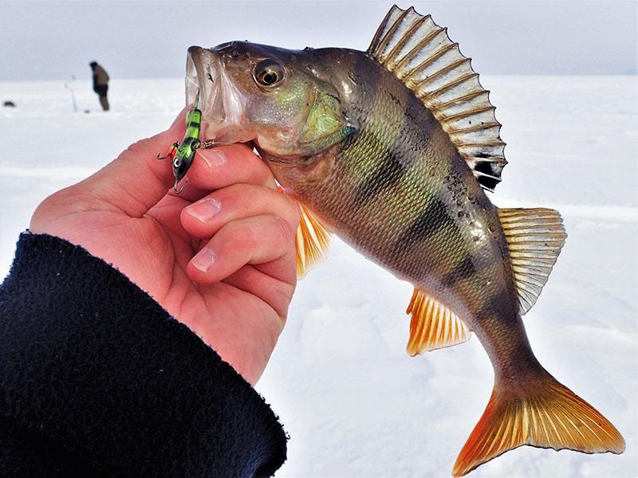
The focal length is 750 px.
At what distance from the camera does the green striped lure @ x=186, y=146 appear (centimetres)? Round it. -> roughly 31 centimetres
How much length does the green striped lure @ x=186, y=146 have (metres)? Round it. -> roughly 0.04 metres
